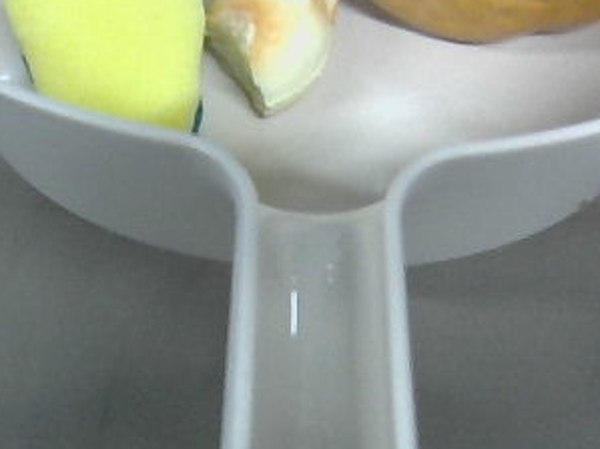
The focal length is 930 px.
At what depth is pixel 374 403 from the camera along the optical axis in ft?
0.48

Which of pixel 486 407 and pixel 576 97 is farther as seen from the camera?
pixel 486 407

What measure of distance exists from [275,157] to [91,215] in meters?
0.05

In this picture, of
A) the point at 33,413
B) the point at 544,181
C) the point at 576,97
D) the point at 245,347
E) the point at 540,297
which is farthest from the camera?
the point at 540,297

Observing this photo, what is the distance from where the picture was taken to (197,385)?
0.918 feet

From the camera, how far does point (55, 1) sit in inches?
8.53

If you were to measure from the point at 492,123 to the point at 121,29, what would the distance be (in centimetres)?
9.4

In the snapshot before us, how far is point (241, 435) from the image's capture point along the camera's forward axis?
5.47 inches

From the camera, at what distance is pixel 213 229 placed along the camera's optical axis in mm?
188

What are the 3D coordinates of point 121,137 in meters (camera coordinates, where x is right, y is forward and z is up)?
(-0.032, 0.168, 0.016)

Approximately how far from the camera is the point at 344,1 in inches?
9.82

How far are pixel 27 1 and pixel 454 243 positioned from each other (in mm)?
112

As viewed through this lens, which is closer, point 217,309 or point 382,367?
point 382,367

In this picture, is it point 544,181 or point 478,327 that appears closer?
point 544,181

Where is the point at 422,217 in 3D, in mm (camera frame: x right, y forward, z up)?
(24, 183, 1)

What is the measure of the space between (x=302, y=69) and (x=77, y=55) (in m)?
0.05

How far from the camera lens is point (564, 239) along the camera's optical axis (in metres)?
0.30

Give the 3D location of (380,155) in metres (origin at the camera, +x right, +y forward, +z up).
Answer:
(0.020, 0.235, 0.017)

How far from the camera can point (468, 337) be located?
0.29 meters

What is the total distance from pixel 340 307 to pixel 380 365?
1.5cm

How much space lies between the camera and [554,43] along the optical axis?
24.8 cm

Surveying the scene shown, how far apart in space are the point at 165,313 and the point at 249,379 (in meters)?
0.15

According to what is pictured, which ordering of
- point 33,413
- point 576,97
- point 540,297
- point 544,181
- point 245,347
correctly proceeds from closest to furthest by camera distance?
point 245,347, point 544,181, point 576,97, point 33,413, point 540,297
